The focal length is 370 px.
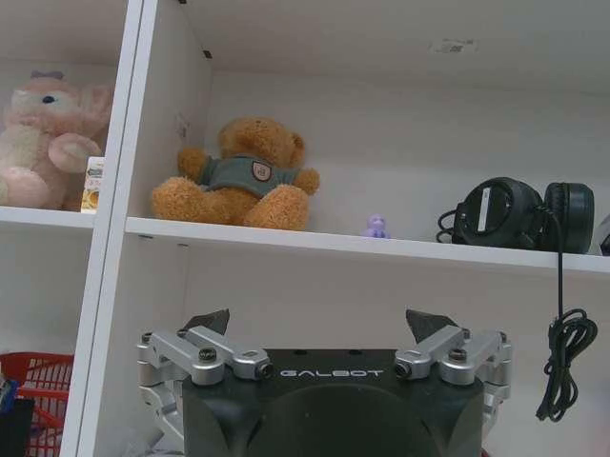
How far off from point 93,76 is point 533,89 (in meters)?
0.835

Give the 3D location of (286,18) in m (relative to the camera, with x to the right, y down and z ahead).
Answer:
(-0.021, -0.317, 0.551)

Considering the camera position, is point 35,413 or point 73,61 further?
point 73,61

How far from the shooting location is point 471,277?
2.128ft

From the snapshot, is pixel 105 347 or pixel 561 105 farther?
pixel 561 105

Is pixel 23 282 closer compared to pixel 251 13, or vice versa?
pixel 251 13

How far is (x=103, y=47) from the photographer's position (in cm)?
66.5

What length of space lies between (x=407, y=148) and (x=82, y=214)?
0.533m

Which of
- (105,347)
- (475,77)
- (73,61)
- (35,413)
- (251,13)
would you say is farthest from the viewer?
(73,61)

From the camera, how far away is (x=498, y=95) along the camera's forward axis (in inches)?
26.99

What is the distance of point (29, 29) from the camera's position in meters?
0.632

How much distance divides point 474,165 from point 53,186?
717 mm

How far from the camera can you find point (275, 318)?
65.9 cm

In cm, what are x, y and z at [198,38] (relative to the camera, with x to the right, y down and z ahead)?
(-17.1, -32.4, 62.1)

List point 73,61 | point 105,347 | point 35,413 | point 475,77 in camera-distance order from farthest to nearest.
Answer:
1. point 73,61
2. point 475,77
3. point 35,413
4. point 105,347

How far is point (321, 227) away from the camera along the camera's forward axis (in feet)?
2.203

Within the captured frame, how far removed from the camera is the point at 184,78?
0.588 meters

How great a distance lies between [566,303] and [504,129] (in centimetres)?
32.7

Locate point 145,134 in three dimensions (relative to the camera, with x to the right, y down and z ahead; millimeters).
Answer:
(-199, -123, 474)

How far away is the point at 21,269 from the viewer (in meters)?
0.685

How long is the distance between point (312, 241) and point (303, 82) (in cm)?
39.9

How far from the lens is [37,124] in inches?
23.53

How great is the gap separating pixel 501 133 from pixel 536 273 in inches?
11.43
